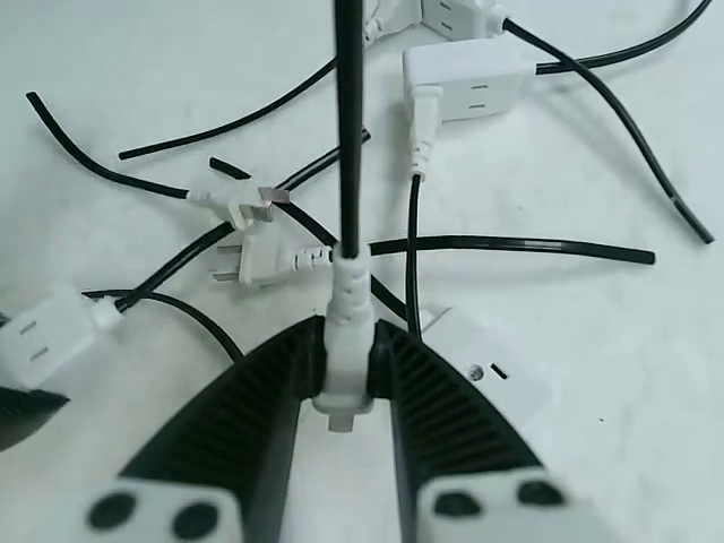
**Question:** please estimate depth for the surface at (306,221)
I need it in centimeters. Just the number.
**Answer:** 22.2

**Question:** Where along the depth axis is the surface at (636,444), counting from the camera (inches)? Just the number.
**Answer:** 6.9

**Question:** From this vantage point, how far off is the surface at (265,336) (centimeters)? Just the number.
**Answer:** 21.6

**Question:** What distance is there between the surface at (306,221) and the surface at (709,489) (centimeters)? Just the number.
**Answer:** 17.4

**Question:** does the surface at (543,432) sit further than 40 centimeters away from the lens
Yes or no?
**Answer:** No.

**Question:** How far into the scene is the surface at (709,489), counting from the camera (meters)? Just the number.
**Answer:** 0.166

